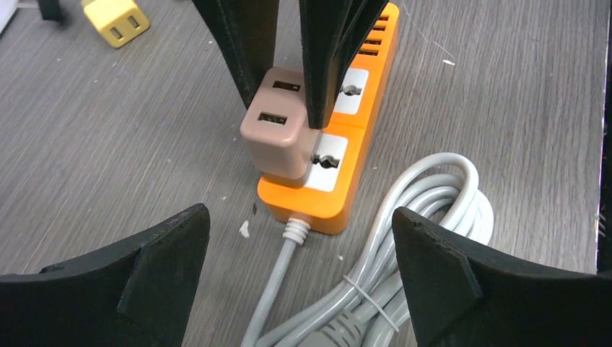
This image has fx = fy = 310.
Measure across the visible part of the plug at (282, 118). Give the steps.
Physical size: about 5.2 cm
Edges: (267, 176), (296, 71)
Size in the image = sqrt((296 - 267)^2 + (176 - 71)^2) = 109 px
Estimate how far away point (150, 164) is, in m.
0.230
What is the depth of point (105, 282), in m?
0.071
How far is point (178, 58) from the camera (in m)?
0.267
